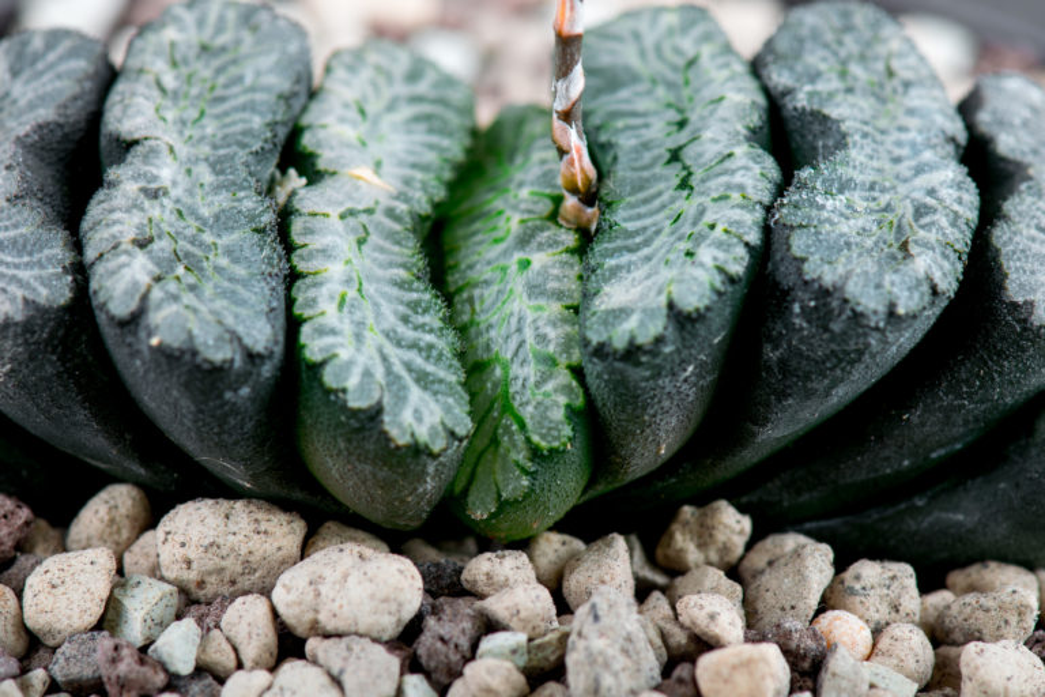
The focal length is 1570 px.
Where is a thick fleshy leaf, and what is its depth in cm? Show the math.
Location: (667, 223)
Opposite edges: (651, 468), (683, 7)
Span in pixels = sqrt((683 - 651)^2 + (468 - 7)^2) = 462 px
Actual span: about 2.1 cm
Distance from the camera = focal length * actual span / span in pixels = 1570 * 2.1 / 462 = 7.1 cm
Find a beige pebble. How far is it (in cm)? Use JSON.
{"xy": [227, 546], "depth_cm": 7.2}
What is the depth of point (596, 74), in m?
0.080
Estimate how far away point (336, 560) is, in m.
0.069
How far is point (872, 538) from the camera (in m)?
0.080
